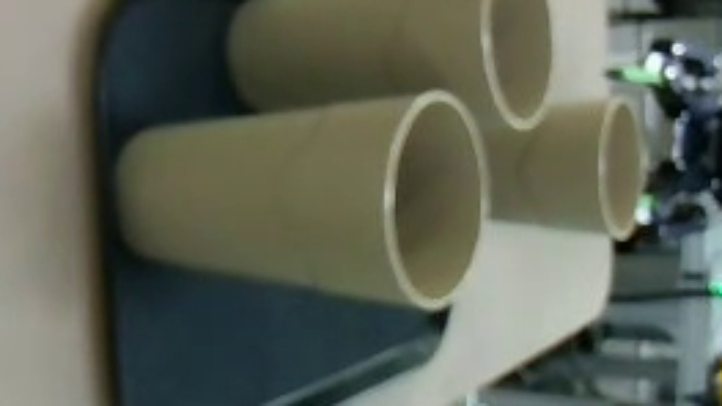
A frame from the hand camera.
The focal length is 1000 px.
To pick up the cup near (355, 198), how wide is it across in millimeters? 71 millimetres
